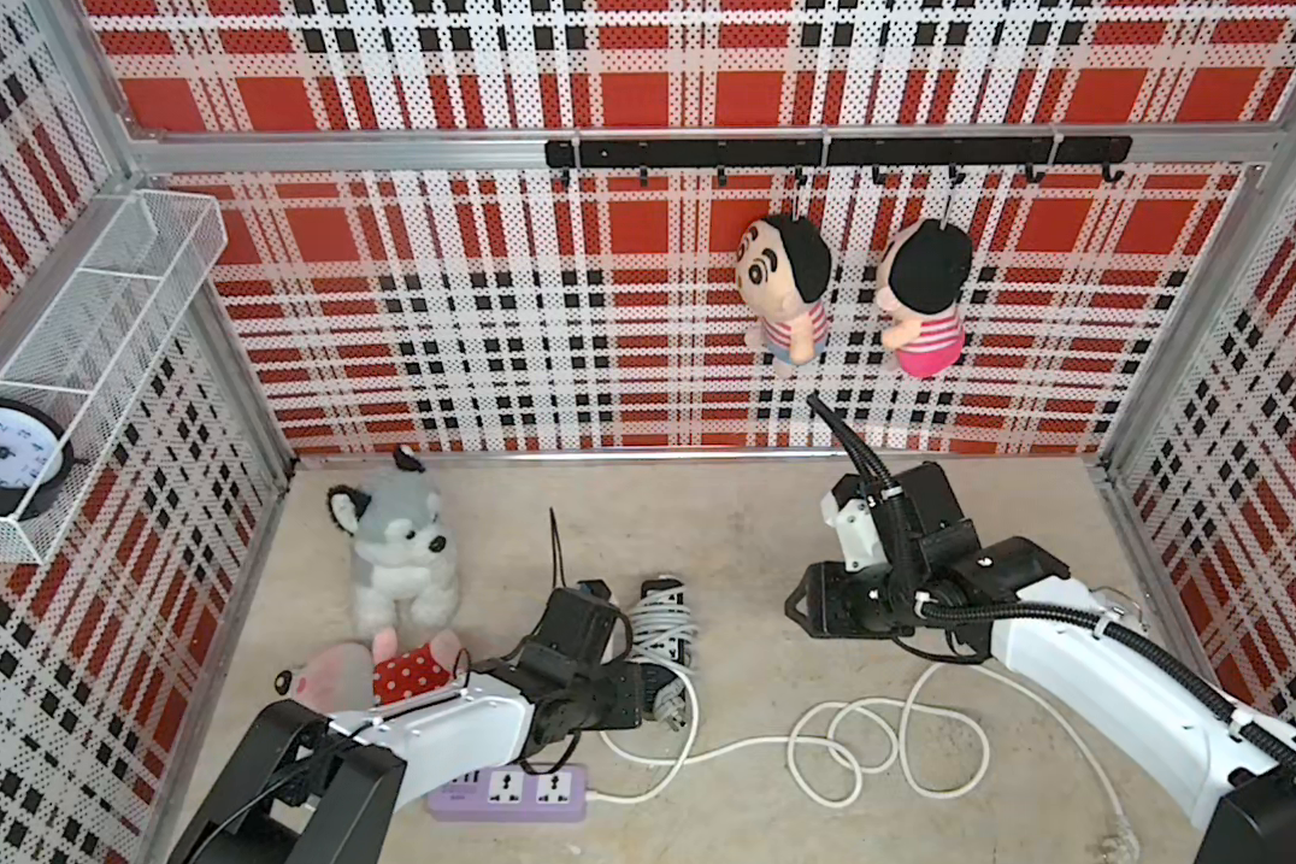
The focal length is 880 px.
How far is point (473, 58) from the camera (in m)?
0.86
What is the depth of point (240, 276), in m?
1.05
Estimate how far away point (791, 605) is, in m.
0.85
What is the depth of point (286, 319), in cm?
109.8
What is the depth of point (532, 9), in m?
0.83
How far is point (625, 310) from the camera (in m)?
1.11
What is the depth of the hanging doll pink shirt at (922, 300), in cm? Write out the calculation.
Real size ≈ 17.7 cm
Opposite edges: (916, 380), (927, 219)
Size in pixels = √((927 − 916)² + (380 − 219)²) = 161 px
Distance from the camera = focal length × real size / size in pixels = 880 × 17.7 / 161 = 96.7 cm
